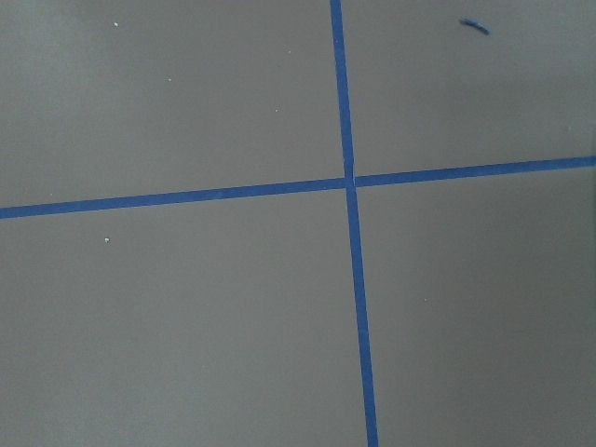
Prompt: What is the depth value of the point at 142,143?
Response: 41.0 cm

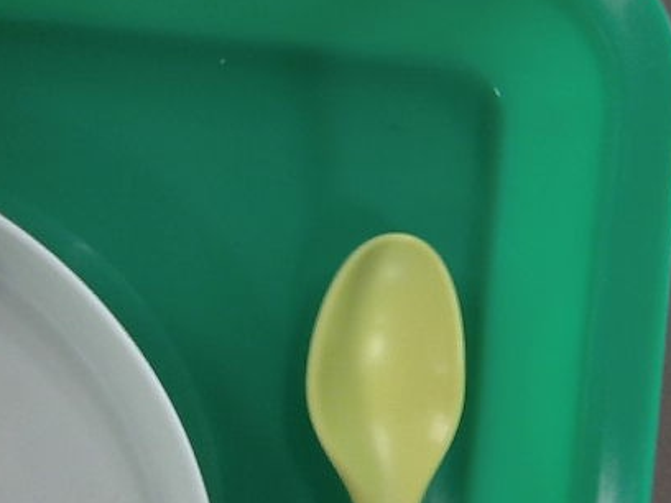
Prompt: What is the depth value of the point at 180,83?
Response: 17.2 cm

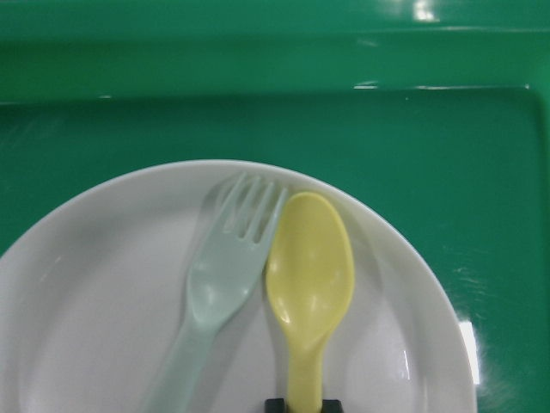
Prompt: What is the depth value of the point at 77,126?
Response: 15.6 cm

